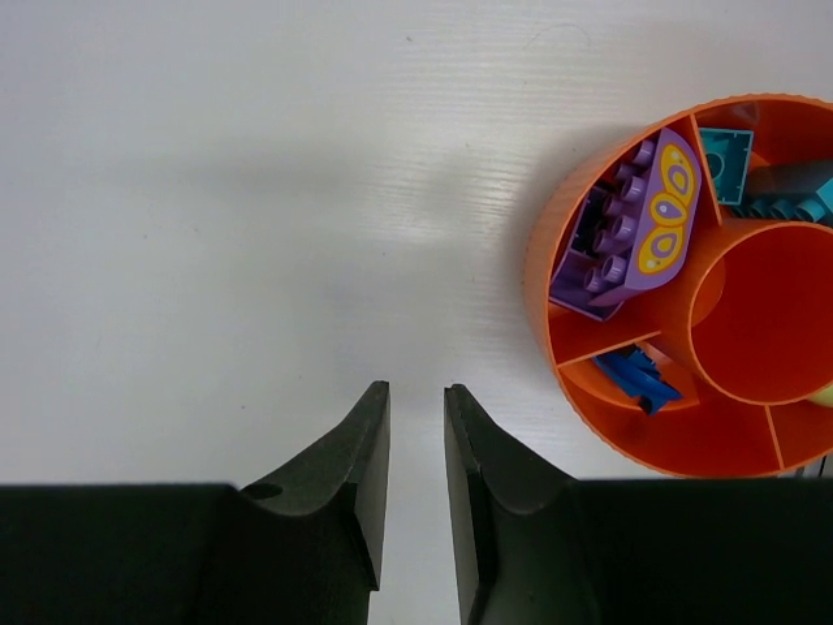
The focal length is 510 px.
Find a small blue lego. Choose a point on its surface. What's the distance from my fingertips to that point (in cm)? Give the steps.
Where the fingertips would meet: at (416, 393), depth ≈ 14.9 cm
Small blue lego: at (626, 365), depth ≈ 24.7 cm
Forward = object depth - fingertip depth = 24.7 - 14.9 = 9.8 cm
Right of the fingertips ≈ 10.0 cm
Down from the fingertips ≈ 0.1 cm
Straight-line distance = sqrt(forward^2 + right^2 + down^2) = sqrt(9.8^2 + 10.0^2 + 0.1^2) = 14.0 cm
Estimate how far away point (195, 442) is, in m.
0.318
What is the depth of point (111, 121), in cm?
27.8
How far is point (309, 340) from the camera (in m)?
0.301
